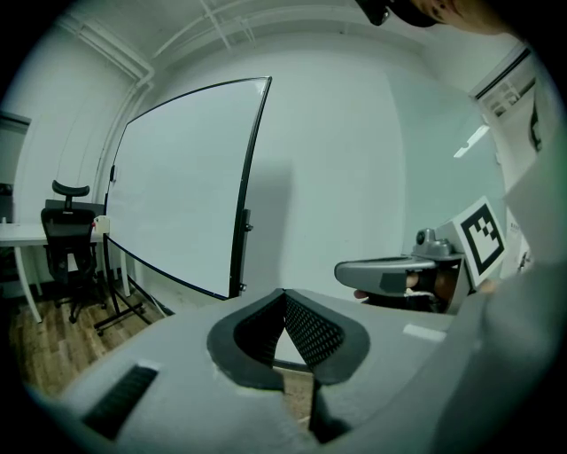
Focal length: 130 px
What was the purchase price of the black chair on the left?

The price of the chair cannot be determined from the photograph.

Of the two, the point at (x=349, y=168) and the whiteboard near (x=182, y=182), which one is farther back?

The point at (x=349, y=168).

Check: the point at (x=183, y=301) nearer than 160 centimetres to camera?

Yes.

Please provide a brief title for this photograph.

Fisheye View of an Office Room

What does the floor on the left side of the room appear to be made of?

The floor appears to be made of wood or a wood-effect material.

